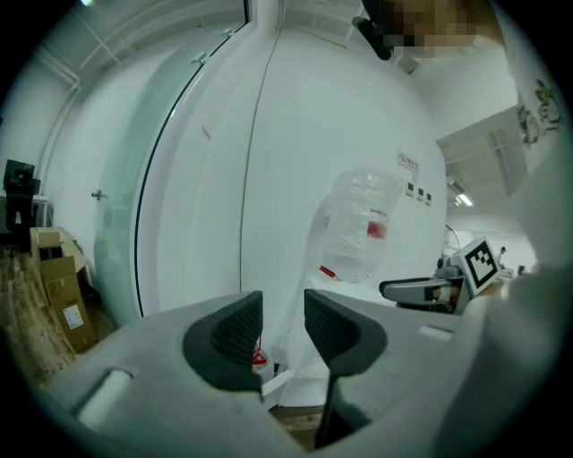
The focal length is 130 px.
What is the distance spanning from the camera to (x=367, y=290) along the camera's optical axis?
48.0 centimetres

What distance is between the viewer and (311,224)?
666 millimetres

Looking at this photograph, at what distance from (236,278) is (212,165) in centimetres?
58.4

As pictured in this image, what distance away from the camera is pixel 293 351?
0.54 m

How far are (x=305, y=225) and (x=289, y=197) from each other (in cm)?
16.1

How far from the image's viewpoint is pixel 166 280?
1.487 ft

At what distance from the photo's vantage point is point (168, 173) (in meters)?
0.40

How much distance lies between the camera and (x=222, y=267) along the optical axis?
620 millimetres

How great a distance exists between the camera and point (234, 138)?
60.4 centimetres

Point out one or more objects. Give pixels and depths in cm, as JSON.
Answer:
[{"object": "bottle", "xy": [363, 228], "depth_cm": 43.3}]

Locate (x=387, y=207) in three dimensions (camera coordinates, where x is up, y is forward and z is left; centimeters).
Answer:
(7.6, 44.3, -38.7)

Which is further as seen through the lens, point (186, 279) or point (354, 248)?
point (186, 279)

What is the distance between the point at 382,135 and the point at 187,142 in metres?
1.15

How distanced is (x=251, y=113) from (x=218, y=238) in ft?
2.30

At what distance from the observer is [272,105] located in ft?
2.03

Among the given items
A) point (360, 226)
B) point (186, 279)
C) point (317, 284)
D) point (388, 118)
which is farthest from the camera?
point (388, 118)

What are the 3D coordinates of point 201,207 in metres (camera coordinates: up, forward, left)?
(0.093, 0.600, 0.410)
